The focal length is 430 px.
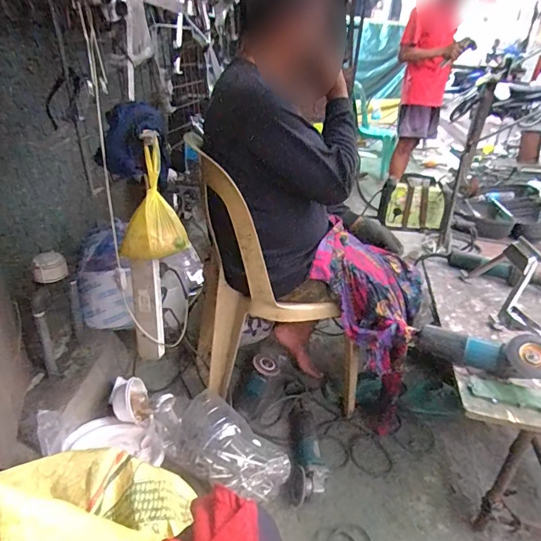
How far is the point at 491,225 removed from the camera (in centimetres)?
262.7

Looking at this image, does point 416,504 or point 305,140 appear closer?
point 305,140

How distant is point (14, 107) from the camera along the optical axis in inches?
46.06

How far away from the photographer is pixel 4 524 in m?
0.54

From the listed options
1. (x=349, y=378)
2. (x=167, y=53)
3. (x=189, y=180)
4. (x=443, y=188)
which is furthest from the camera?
(x=443, y=188)

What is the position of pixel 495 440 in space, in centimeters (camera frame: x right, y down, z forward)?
(65.2, 49.2, 124.3)

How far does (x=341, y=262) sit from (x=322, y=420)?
20.28 inches

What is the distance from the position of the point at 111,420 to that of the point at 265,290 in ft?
1.95

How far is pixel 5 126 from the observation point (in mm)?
1147

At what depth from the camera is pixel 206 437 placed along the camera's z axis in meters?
1.05

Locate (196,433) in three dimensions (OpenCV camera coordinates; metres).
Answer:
(-0.187, 0.415, 1.096)

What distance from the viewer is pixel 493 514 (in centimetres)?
97.3

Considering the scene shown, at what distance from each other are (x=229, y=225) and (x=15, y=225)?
24.60 inches

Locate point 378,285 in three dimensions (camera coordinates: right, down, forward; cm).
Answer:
(26.4, 3.6, 104.4)

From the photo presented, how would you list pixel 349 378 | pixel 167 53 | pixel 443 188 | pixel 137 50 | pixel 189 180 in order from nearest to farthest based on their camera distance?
1. pixel 137 50
2. pixel 167 53
3. pixel 349 378
4. pixel 189 180
5. pixel 443 188

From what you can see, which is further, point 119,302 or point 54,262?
point 119,302

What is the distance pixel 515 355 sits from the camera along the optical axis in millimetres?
882

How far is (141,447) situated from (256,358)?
42.1 centimetres

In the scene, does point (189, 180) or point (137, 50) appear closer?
point (137, 50)

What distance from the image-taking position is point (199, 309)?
1.49m

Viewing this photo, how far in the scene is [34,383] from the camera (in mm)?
1178

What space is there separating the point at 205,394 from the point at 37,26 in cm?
110.4

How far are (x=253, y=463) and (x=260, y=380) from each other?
0.35 metres
